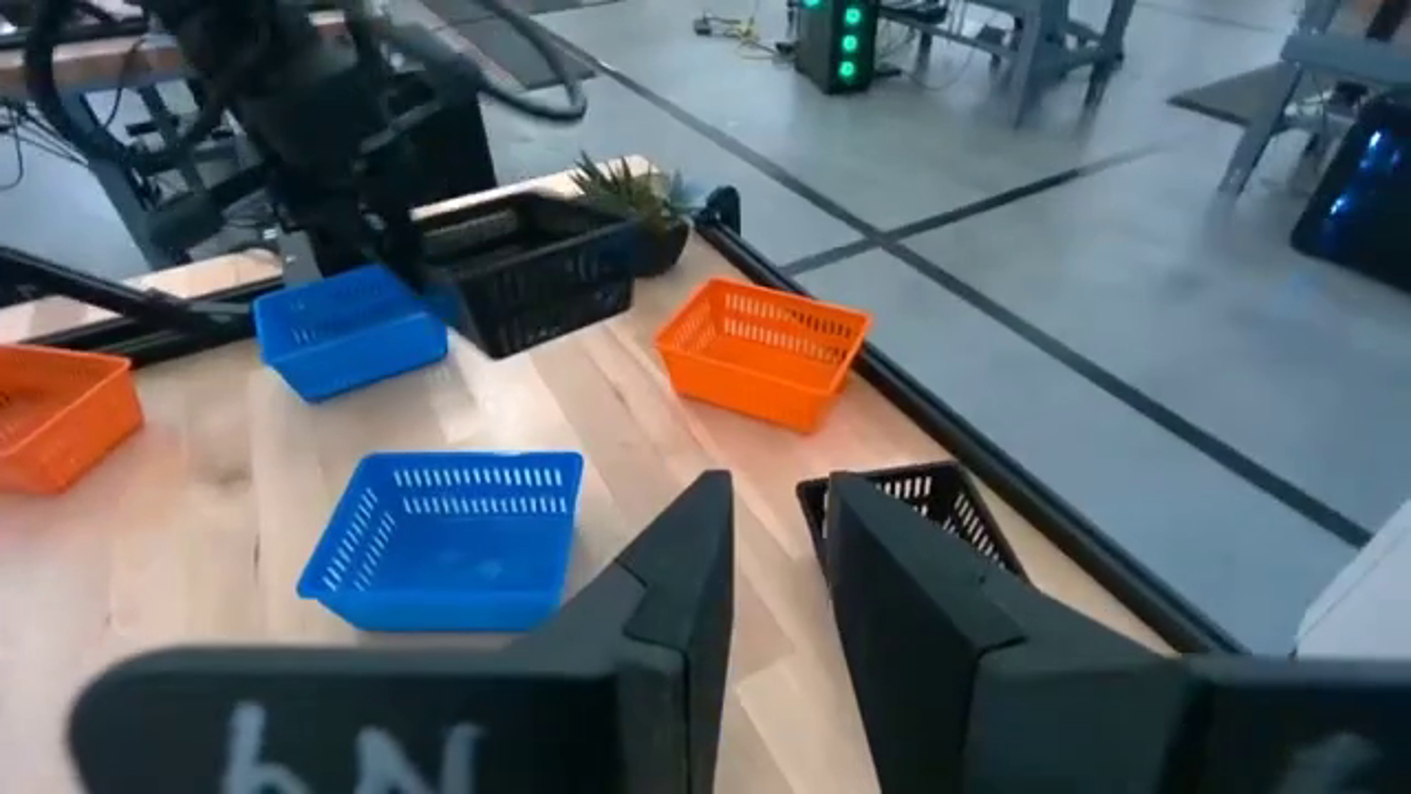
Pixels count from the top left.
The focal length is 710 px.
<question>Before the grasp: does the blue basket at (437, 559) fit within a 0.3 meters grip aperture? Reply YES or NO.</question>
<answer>YES</answer>
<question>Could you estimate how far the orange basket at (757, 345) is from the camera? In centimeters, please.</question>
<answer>64.9 centimeters</answer>
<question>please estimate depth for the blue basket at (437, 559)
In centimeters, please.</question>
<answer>48.7 centimeters</answer>
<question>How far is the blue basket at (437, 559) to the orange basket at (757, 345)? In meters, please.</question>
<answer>0.324 meters</answer>
